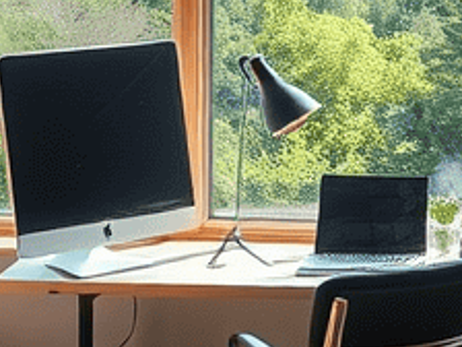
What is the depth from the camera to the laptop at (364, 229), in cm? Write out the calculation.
Edges: (316, 223), (427, 223)
Actual span parallel to the image plane ≈ 31.4 cm
Span in the image = 427 - 316 = 111 px
Focal length ≈ 1850 px
Distance = focal length * actual span / span in the image = 1850 * 31.4 / 111 = 523.3 cm
